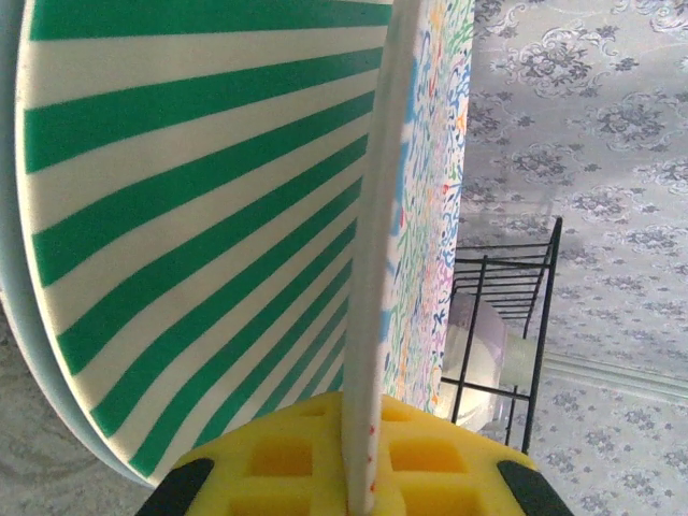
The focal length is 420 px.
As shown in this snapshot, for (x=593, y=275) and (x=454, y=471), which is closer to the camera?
(x=454, y=471)

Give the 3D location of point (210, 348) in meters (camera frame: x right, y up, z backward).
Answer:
(-0.042, -0.027, -0.128)

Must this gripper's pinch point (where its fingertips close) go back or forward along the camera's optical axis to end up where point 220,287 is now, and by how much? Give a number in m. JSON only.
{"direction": "forward", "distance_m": 0.035}

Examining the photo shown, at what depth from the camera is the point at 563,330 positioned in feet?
2.516

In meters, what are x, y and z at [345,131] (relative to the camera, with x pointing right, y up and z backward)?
(-0.002, 0.057, -0.189)

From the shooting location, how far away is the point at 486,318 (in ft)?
1.549

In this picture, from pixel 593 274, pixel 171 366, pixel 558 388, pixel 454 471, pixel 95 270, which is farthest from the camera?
pixel 558 388

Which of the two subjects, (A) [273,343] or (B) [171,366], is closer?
(B) [171,366]

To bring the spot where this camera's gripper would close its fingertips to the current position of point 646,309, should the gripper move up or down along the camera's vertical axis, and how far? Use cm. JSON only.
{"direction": "down", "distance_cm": 3.9}

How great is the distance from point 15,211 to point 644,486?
3.317 ft

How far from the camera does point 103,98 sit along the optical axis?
0.276 feet

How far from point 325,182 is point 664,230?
44.5 cm

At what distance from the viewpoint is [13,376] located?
8.6cm

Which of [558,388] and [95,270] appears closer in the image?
[95,270]

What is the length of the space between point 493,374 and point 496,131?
225 millimetres

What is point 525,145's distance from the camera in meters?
0.404

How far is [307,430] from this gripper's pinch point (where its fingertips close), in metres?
0.023

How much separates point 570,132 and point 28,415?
418 millimetres

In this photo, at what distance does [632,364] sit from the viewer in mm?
814

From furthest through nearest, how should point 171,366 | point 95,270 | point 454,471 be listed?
point 171,366 → point 95,270 → point 454,471

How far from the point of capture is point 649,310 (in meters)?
0.610

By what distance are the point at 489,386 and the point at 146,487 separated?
12.07 inches

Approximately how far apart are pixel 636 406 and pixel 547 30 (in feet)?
2.679

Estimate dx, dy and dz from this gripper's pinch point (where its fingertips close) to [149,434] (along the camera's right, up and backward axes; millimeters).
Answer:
(-54, -11, -17)

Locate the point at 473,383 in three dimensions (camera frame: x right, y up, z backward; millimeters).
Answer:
(101, -102, -343)

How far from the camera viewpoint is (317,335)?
19.4 cm

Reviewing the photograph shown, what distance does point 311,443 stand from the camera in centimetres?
6.9
